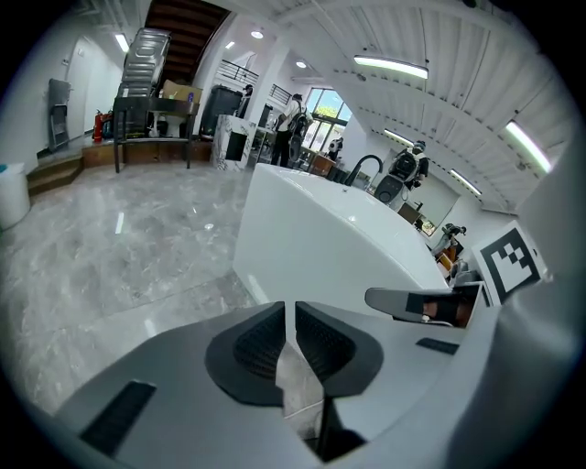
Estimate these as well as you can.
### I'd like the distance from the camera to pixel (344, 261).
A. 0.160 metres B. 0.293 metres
B. 0.293 metres

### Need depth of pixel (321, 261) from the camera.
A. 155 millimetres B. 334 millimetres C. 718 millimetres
B. 334 millimetres

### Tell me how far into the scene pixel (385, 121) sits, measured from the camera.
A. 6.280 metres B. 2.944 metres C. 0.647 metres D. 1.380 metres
B. 2.944 metres

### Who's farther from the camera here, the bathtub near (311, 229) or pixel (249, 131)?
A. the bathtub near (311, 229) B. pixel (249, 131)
B. pixel (249, 131)

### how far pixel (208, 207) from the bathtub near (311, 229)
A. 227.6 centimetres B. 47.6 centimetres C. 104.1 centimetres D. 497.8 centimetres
C. 104.1 centimetres

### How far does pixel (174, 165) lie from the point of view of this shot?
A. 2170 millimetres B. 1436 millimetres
B. 1436 millimetres

